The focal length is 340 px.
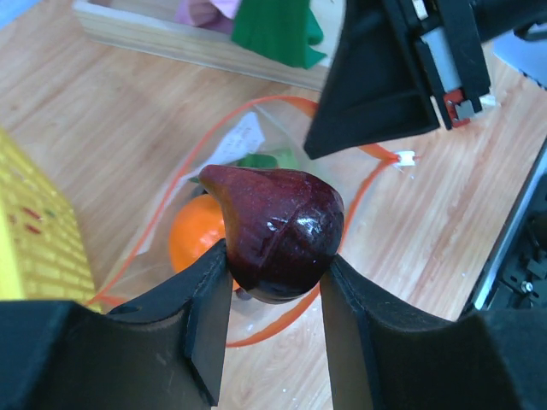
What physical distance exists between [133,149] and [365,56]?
0.340m

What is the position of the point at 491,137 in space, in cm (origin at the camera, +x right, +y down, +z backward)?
(32.7, -10.8, -50.7)

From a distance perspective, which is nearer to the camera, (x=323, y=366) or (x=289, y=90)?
(x=323, y=366)

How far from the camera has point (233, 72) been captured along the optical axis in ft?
1.532

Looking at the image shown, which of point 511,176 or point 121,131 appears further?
point 511,176

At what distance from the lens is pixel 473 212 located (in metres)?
0.466

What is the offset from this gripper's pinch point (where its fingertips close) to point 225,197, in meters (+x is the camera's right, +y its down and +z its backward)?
(-0.020, -0.023, 0.018)

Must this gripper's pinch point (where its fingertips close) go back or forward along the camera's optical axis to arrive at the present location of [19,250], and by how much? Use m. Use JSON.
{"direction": "forward", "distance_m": 0.054}

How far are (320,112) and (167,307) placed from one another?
0.475ft

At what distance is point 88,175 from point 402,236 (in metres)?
0.402

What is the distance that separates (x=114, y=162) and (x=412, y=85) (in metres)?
0.363

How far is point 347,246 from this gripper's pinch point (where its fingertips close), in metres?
0.291

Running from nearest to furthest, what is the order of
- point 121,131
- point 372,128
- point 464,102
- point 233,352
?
point 464,102, point 372,128, point 233,352, point 121,131

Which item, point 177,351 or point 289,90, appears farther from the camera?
point 289,90

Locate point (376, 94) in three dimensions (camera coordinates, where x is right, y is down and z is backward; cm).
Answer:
(5.1, -5.9, -17.2)

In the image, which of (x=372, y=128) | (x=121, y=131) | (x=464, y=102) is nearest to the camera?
(x=464, y=102)

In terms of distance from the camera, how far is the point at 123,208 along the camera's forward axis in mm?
395

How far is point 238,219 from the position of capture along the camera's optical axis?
0.118 metres

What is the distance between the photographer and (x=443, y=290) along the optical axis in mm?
428

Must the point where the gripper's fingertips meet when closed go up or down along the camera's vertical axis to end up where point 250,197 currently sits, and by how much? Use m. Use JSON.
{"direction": "up", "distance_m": 0.022}

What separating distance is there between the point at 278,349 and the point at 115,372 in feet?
1.192

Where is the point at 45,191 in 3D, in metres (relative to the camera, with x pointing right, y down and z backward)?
(-0.210, -0.015, -0.297)

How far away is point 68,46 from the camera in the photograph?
438 millimetres

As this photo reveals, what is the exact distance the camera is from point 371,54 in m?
0.158

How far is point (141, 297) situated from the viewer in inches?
3.23

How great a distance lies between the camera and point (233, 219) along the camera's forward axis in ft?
0.397

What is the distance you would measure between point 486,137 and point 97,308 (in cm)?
56.9
